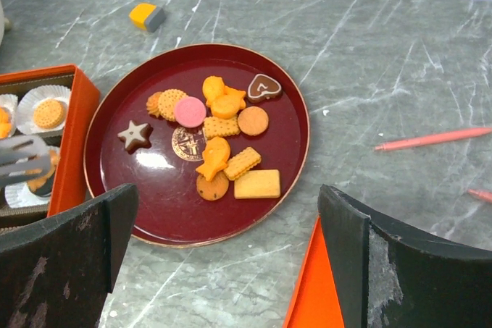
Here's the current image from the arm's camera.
Turn the image upside down: which of the pink round or the yellow-and-grey block near (147,14) would now appear lower? the yellow-and-grey block
When shrinking the frame from the left edge only, which survives the crop longest, the yellow block near (258,184) or the yellow-and-grey block near (147,14)? the yellow block
If you faced the camera, which of your ears, left or right, would be farther from the yellow-and-grey block near (147,14)? left
If this photo were rotated 180 degrees, which would then sit nearer the bottom edge, the pink round or the yellow block near (258,184)? the pink round
